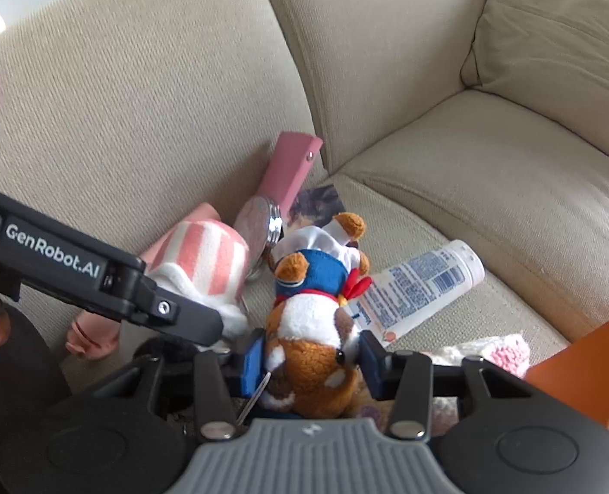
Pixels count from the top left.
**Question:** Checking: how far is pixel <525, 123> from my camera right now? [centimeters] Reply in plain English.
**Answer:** 39.3 centimeters, roughly.

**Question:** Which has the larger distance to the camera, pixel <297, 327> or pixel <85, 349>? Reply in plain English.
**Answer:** Pixel <85, 349> is further away.

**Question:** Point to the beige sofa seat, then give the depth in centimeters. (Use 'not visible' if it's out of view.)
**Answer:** <470, 151>, 35.8 centimeters

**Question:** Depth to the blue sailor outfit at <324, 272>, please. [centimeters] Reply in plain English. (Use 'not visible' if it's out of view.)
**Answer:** The depth is 15.6 centimeters.

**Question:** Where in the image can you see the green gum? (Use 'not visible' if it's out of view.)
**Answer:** not visible

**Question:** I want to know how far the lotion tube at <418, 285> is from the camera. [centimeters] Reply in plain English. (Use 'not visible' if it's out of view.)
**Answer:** Roughly 23.2 centimeters.

